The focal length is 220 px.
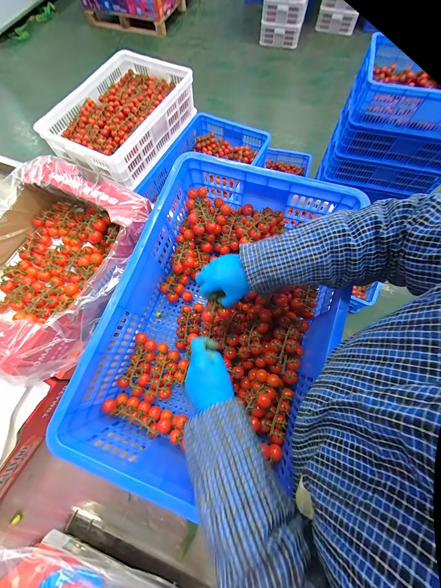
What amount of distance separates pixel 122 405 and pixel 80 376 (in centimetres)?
14.2

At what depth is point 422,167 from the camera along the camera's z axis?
1.157 m

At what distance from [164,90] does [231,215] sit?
94.4cm

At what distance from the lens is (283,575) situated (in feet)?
0.691

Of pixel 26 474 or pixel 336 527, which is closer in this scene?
pixel 336 527

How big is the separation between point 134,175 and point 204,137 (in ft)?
1.502

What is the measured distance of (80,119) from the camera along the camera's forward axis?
982mm

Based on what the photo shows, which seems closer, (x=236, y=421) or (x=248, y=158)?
(x=236, y=421)

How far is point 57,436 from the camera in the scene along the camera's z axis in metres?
0.355

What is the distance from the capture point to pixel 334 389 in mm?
250

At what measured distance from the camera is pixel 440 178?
118.4 cm

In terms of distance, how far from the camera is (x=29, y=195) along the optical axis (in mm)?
527

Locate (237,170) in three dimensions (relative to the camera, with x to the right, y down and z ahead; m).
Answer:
(0.036, -0.264, 0.480)

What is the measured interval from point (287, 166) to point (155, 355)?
6.009ft

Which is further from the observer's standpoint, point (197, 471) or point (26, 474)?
point (26, 474)

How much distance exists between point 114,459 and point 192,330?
0.261 metres

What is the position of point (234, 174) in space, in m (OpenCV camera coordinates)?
(0.031, -0.261, 0.489)

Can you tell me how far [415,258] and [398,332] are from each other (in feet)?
0.382

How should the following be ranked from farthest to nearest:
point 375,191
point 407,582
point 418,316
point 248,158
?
point 375,191, point 248,158, point 418,316, point 407,582

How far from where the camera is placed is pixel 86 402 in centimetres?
41.4

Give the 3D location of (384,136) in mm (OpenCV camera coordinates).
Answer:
(801, -767, 1093)

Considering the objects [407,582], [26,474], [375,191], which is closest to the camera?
[407,582]

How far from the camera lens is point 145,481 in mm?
334
